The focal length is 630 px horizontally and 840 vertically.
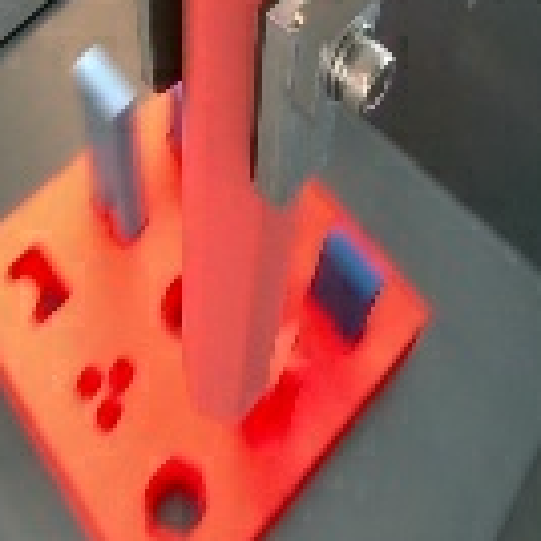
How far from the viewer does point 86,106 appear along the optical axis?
0.36m

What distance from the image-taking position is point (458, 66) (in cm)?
47.8

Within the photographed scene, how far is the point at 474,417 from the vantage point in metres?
0.46

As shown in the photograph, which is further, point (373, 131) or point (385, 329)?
point (373, 131)

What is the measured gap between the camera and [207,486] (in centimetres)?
37.0

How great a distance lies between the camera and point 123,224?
1.349 feet

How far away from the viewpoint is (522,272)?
0.51 m

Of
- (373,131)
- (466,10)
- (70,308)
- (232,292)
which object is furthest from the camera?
(373,131)

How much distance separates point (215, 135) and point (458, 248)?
398 millimetres

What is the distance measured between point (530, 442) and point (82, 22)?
17.74 inches

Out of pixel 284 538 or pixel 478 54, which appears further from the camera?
pixel 478 54

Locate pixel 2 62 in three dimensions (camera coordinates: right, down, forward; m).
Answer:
(-0.239, -0.139, 0.533)

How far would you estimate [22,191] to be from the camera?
48.6cm

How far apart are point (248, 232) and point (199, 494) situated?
25.5 centimetres

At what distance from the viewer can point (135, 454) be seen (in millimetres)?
371

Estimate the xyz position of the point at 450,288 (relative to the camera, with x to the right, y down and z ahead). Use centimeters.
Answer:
(13.6, 1.0, 50.0)

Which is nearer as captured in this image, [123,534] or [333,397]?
[123,534]

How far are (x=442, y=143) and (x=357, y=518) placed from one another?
233 millimetres

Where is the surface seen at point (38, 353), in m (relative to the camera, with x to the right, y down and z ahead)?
(-0.146, 0.039, 0.385)

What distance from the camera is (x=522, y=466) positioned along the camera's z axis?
0.45 m

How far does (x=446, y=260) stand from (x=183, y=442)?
0.24 metres

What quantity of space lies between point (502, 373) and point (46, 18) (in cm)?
44.7

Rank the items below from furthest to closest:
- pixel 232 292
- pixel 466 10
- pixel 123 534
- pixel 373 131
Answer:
pixel 373 131, pixel 466 10, pixel 123 534, pixel 232 292
